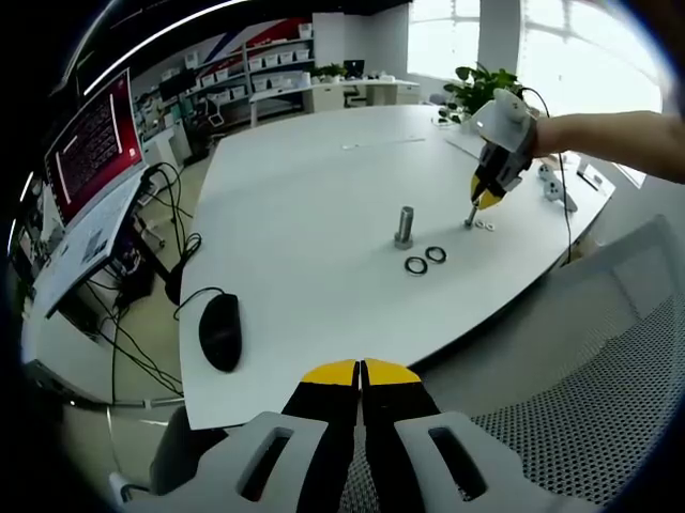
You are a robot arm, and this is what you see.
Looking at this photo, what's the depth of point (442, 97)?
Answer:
Maybe 285.8 cm.
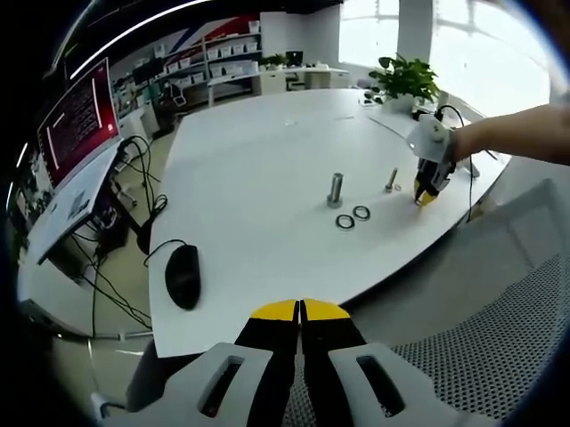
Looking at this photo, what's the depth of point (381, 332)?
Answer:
Maybe 21.3 cm.
